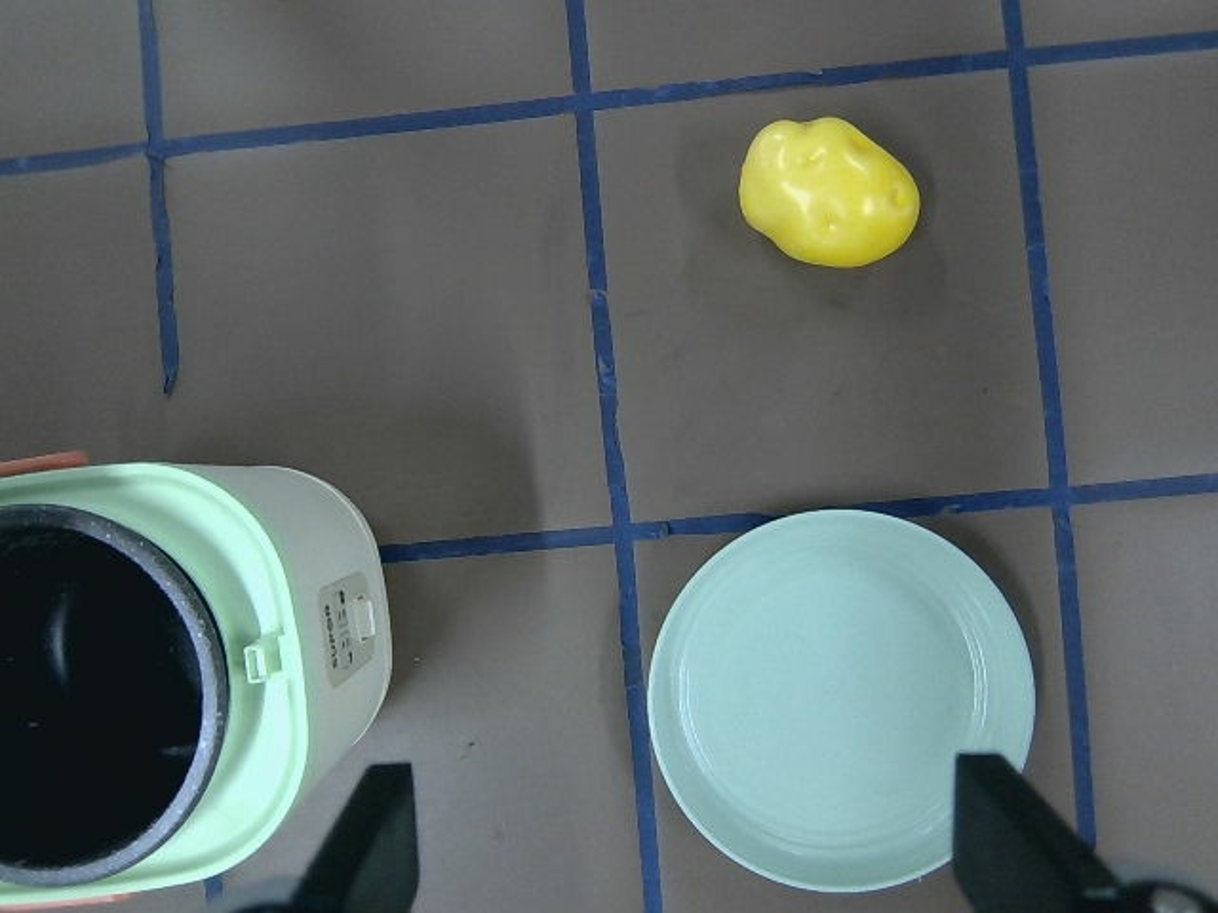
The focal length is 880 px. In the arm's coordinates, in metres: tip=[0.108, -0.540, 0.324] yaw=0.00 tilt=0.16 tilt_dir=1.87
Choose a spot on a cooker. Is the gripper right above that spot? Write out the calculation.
Cooker: pixel (183, 687)
Going straight down, the gripper lands at: (666, 595)
Error right in the picture: about -0.243 m
Error up in the picture: about -0.036 m
Picture right, in the arm's axes = (cos(yaw), sin(yaw)) = (cos(0.00), sin(0.00)) = (1.000, 0.000)
Picture up, in the arm's axes = (-sin(yaw), cos(yaw)) = (0.000, 1.000)
Move = error right * picture right + error up * picture up = -0.243 * (1.000, 0.000) + (-0.036) * (0.000, 1.000) = (-0.243, -0.036) m
Goal = tip + move = (0.108, -0.540) + (-0.243, -0.036) = (-0.135, -0.576) m
Distance to move = sqrt((-0.243)^2 + (-0.036)^2) = 0.246 m
Lined up (within 0.02 m)? 0.246 >= 0.02, so no
